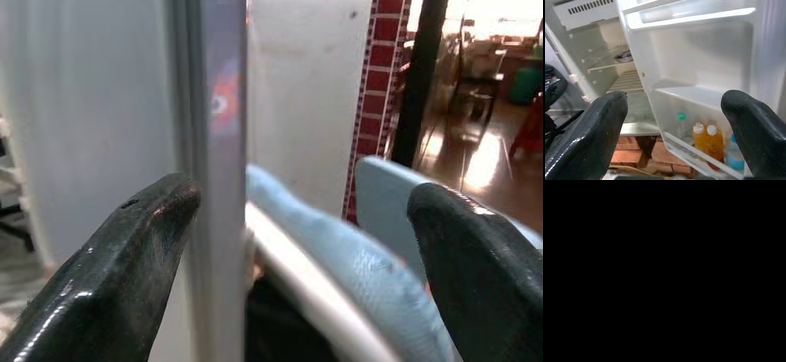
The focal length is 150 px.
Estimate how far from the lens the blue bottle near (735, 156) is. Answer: 17.8 inches
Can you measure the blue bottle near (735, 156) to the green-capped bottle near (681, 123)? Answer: 8.4 inches
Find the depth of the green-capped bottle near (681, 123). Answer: 23.3 inches
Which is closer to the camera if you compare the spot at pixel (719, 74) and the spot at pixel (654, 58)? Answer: the spot at pixel (719, 74)
